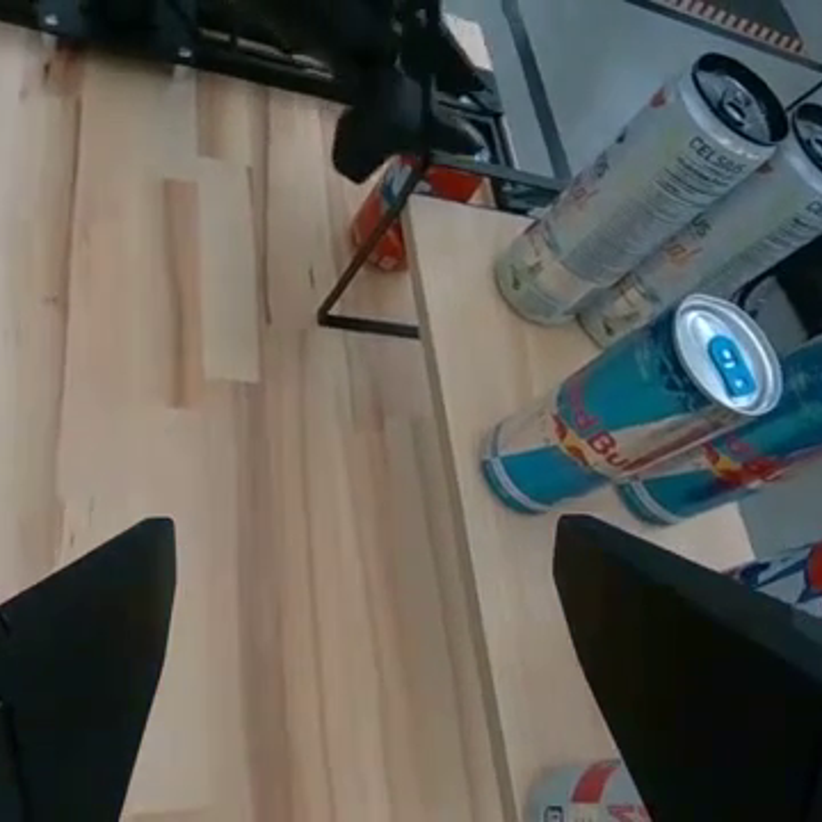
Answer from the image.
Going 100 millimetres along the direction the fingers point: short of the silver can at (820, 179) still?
yep
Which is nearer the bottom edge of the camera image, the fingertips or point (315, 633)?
point (315, 633)
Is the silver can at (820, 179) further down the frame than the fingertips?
nope
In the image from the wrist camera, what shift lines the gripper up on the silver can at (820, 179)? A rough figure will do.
right by 223 millimetres, up by 40 millimetres
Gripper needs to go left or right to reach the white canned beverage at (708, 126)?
right
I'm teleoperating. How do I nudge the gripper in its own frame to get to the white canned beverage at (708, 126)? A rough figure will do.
right by 166 millimetres, up by 62 millimetres, forward by 250 millimetres
